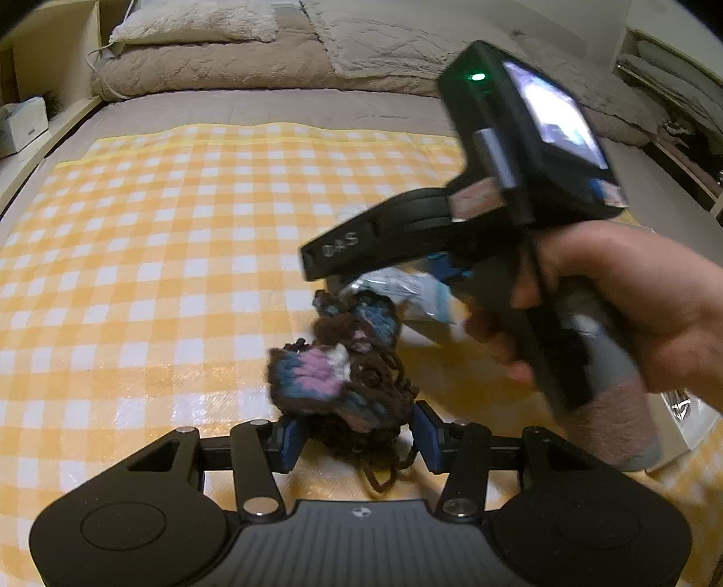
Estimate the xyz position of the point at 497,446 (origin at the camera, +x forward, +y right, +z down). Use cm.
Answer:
(9.4, 4.2, 3.6)

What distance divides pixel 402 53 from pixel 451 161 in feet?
1.405

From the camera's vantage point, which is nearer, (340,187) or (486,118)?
(486,118)

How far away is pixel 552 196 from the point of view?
101 mm

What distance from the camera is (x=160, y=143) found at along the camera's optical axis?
1.119 ft

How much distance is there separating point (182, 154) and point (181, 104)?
0.249 meters

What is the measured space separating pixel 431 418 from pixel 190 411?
0.133 m

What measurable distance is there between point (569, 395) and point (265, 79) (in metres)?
0.735

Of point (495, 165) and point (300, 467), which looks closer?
point (495, 165)

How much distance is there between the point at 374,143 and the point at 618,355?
1.407 ft

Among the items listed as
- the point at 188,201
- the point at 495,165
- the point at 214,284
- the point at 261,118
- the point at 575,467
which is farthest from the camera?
the point at 261,118

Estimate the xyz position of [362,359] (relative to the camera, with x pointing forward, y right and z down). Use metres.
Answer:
(0.140, 0.001, 0.012)

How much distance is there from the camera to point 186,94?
48.8cm

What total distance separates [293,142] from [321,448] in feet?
1.254

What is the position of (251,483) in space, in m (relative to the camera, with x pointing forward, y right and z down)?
(0.070, -0.025, 0.036)

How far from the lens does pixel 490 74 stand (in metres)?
0.098

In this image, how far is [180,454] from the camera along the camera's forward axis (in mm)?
79

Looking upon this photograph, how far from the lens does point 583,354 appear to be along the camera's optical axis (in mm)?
120

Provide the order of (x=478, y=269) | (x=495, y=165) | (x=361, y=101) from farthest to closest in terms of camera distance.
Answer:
(x=361, y=101) > (x=478, y=269) > (x=495, y=165)

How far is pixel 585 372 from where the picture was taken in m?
0.121

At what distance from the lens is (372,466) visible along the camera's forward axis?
17.3cm

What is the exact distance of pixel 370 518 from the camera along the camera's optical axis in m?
0.059

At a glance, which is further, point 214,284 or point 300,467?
point 214,284
